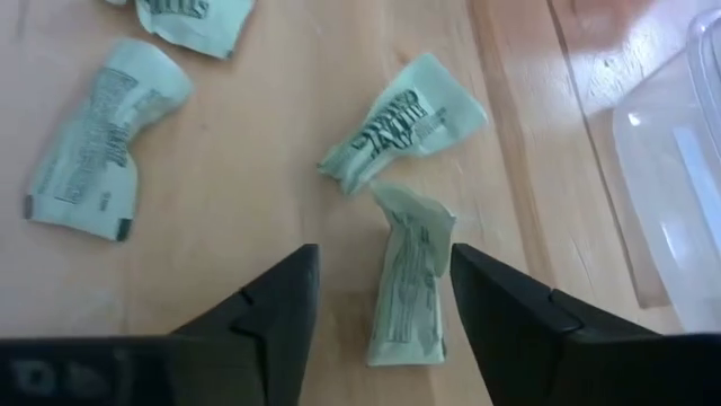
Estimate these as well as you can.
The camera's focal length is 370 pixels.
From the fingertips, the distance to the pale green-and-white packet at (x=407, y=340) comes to 2.3 cm.
